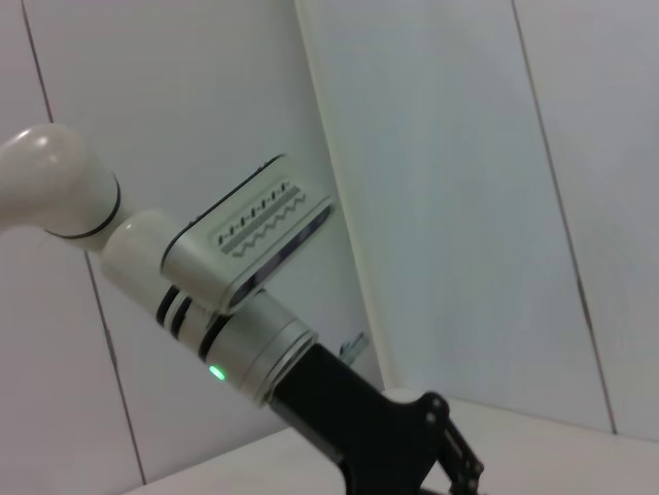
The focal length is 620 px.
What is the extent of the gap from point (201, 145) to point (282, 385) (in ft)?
1.818

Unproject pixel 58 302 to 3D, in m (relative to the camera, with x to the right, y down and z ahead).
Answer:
(-0.326, 0.063, 0.737)

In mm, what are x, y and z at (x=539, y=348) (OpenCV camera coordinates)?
(219, 107, 678)

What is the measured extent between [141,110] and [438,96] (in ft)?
1.213

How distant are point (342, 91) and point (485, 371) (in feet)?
1.356

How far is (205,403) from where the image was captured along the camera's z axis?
82.4 centimetres

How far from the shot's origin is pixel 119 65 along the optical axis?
30.59 inches

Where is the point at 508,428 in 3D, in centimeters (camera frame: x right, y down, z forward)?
(19.0, 19.8, 69.3)

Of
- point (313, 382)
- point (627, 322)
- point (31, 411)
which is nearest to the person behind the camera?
point (313, 382)

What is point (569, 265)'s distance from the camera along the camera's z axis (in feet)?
2.014

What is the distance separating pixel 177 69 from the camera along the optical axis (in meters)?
0.813

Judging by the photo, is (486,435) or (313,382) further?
(486,435)

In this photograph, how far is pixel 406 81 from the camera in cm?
74.2

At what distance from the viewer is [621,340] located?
23.12 inches

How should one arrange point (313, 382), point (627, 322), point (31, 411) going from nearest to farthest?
point (313, 382)
point (627, 322)
point (31, 411)

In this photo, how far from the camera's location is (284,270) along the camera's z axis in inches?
34.83

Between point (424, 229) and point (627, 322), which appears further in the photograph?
point (424, 229)

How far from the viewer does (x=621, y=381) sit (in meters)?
0.598

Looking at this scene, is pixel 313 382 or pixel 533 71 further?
pixel 533 71

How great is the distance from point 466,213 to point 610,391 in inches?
9.31

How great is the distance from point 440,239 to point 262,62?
1.163ft

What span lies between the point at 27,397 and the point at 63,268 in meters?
0.151

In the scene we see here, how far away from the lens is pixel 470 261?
73.2 centimetres
